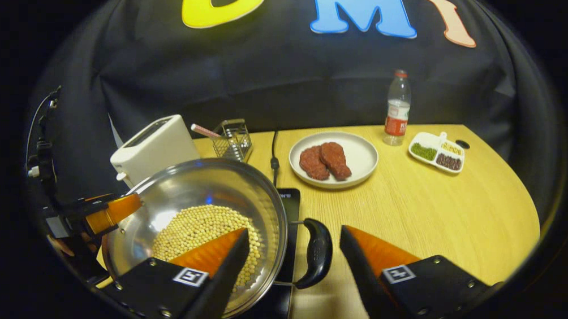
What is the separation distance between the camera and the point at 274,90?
1.648ft

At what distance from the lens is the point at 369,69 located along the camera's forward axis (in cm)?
42.6

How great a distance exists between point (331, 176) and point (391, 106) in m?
0.26

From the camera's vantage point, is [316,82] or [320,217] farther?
[316,82]

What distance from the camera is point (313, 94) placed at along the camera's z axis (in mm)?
501

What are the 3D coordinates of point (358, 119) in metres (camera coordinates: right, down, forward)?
(0.241, -0.147, 0.535)

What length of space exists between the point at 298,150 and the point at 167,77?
1.749 ft

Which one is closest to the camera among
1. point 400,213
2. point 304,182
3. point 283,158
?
point 400,213

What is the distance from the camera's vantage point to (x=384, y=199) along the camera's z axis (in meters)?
0.29

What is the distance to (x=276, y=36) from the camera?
0.40 meters

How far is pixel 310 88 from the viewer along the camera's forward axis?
1.611 ft

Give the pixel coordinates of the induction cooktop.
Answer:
[267,311]

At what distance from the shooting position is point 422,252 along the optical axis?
0.18 meters

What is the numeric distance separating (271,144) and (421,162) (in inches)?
15.98

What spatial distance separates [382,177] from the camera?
341 mm

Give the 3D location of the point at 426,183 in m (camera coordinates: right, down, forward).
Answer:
(0.303, 0.059, 0.295)

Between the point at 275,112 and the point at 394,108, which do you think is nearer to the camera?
the point at 394,108

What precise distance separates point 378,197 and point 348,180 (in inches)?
2.95
